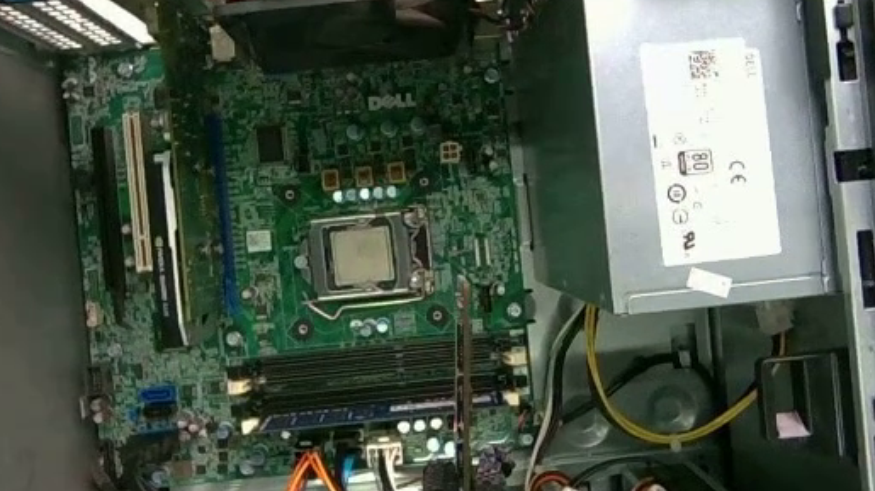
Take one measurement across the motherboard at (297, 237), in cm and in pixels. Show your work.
Real size ≈ 24.3 cm
Opposite edges: (82, 254), (517, 221)
Size in the image = √((517 − 82)² + (254 − 221)²) = 436 px
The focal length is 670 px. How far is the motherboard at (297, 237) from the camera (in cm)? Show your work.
Depth = focal length × real size ÷ size in the image = 670 × 24.3 ÷ 436 = 37.3 cm
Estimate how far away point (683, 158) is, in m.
0.237
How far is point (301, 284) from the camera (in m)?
0.374
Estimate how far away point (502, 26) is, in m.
0.340
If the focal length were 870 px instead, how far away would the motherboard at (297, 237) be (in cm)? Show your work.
Depth = focal length × real size ÷ size in the image = 870 × 24.3 ÷ 436 = 48.5 cm
